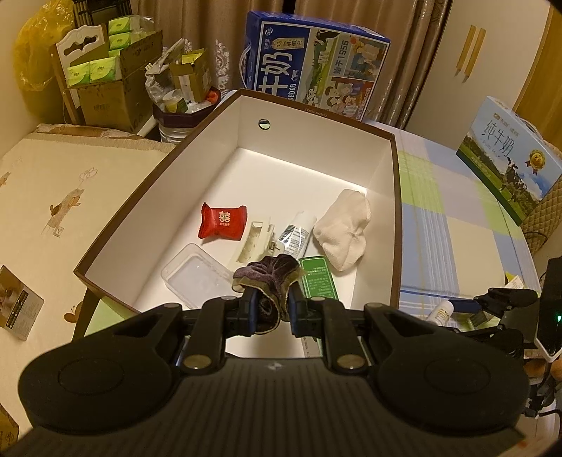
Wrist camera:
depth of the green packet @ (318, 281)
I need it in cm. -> 25.1
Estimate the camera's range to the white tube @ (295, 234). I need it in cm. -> 32.7
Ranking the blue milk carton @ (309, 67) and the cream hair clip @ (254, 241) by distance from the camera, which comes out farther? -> blue milk carton
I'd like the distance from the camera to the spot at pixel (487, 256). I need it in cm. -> 37.6
